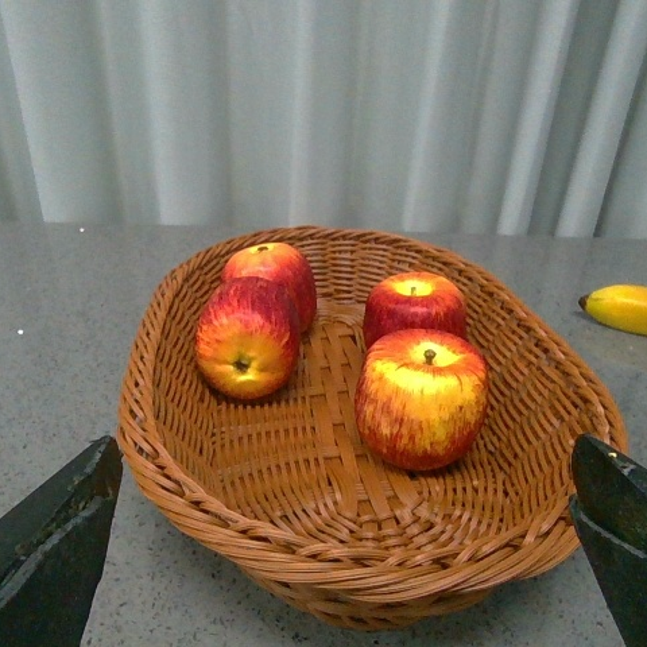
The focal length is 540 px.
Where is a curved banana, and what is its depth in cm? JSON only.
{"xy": [630, 309], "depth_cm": 44.4}
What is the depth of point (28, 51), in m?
0.57
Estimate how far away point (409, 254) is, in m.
0.44
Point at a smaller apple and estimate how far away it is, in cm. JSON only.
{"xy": [411, 299], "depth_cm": 33.4}
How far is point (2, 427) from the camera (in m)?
0.33
